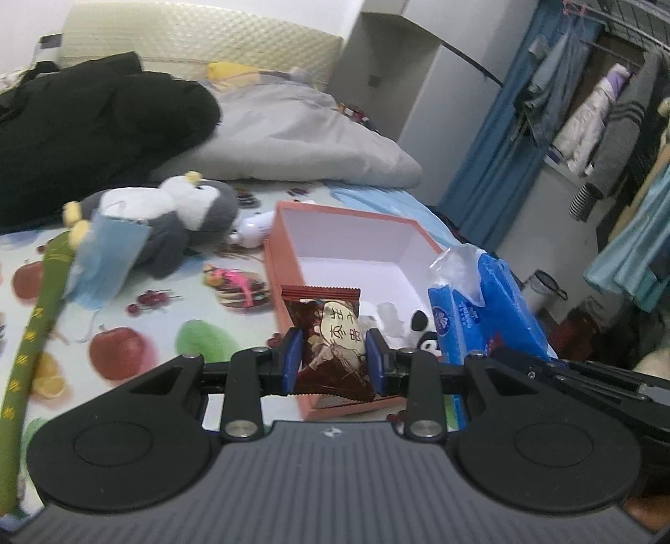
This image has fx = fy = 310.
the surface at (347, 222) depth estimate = 0.607 meters.
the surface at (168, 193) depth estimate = 0.474 meters.
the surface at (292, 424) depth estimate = 0.062 meters.
